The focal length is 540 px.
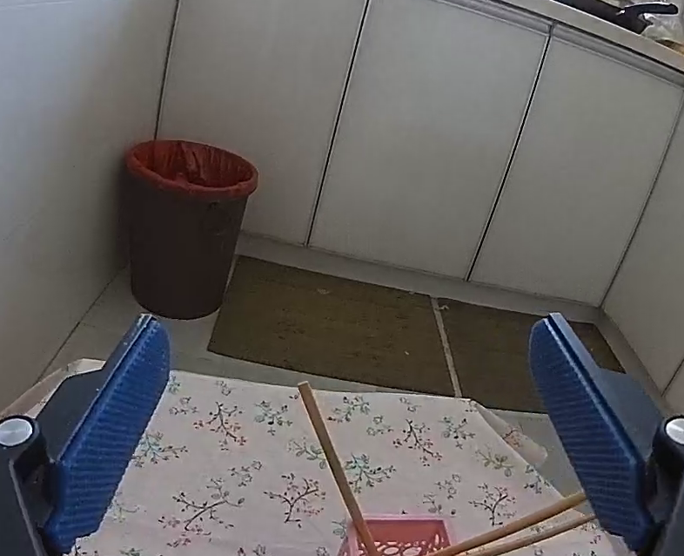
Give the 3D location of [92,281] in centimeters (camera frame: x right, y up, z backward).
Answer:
(-49.1, -2.3, -98.6)

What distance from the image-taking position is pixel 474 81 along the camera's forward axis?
106.0 cm

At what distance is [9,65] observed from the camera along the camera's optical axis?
0.499m

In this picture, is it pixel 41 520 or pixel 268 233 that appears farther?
pixel 268 233

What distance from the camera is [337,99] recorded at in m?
1.090

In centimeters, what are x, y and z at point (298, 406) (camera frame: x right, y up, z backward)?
(-4.6, -13.7, -55.8)

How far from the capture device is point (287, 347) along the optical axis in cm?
107.3

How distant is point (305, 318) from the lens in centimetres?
116.4

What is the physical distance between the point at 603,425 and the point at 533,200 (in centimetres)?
119.9

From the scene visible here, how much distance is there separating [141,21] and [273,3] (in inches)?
11.34

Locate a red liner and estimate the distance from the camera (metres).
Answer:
(197,165), 1.092 metres

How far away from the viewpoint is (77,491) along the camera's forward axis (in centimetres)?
7.6

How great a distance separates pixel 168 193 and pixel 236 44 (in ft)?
1.223

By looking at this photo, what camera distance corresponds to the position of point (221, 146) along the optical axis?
3.776 ft

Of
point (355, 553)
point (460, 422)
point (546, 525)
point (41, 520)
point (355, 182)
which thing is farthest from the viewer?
point (355, 182)

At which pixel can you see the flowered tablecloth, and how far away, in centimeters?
(215,495), 44.6 centimeters

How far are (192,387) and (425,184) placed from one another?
0.795m

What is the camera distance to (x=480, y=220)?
1229mm

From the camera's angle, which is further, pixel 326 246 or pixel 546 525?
pixel 326 246
